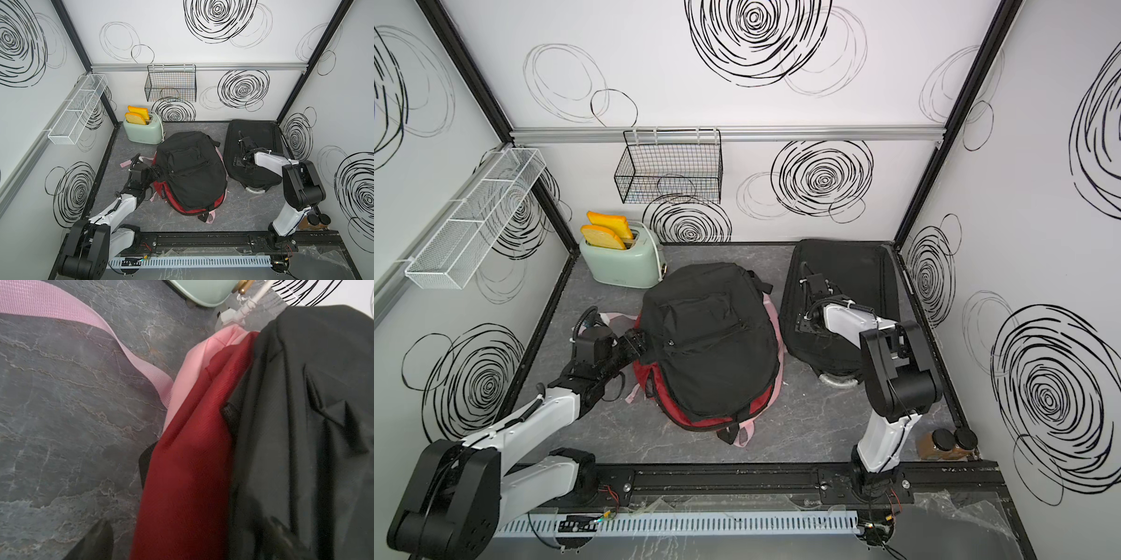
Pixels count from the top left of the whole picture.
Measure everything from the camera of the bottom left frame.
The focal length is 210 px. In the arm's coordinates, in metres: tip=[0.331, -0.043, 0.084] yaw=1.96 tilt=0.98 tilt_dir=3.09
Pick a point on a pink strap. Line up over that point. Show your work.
Pink strap: at (18, 296)
Going straight down, the gripper lands at: (130, 514)
Gap right in the image ≈ -0.104 m
Gap up in the image ≈ 0.146 m
Image right, in the arm's axes = (cos(yaw), sin(yaw)) = (cos(1.96), sin(1.96)) = (-0.379, 0.925)
Image up, in the arm's axes = (-sin(yaw), cos(yaw)) = (-0.925, -0.379)
Move = gap right · image right + gap up · image up = -0.104 · (-0.379, 0.925) + 0.146 · (-0.925, -0.379) = (-0.096, -0.152) m
Target = tip + move = (0.331, -0.043) + (-0.096, -0.152) = (0.235, -0.195) m
Distance to move = √((-0.096)² + (-0.152)²) = 0.180 m
Lined up to begin with (within 0.02 m)? 0.180 ≥ 0.02, so no
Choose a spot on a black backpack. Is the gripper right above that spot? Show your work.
Black backpack: at (343, 446)
Going straight down, the gripper lands at: (130, 514)
Gap right in the image ≈ 0.101 m
Gap up in the image ≈ 0.041 m
Image right, in the arm's axes = (cos(yaw), sin(yaw)) = (cos(1.96), sin(1.96)) = (-0.379, 0.925)
Image up, in the arm's axes = (-sin(yaw), cos(yaw)) = (-0.925, -0.379)
Move = gap right · image right + gap up · image up = 0.101 · (-0.379, 0.925) + 0.041 · (-0.925, -0.379) = (-0.076, 0.078) m
Target = tip + move = (0.331, -0.043) + (-0.076, 0.078) = (0.255, 0.035) m
Distance to move = √((-0.076)² + 0.078²) = 0.109 m
Lined up (within 0.02 m)? 0.109 ≥ 0.02, so no
